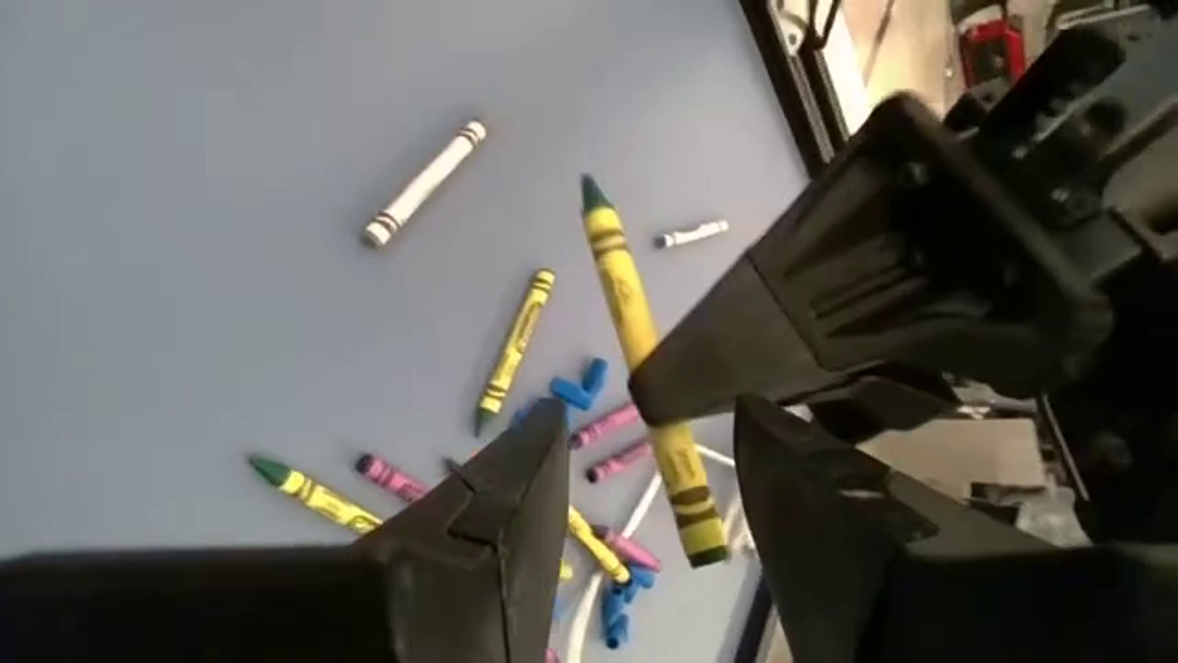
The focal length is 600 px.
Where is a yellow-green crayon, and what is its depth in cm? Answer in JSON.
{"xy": [542, 282], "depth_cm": 30.9}
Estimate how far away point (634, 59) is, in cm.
36.8
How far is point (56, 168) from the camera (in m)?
0.173
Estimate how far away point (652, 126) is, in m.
0.384
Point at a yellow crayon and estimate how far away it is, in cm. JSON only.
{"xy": [612, 568], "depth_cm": 34.1}
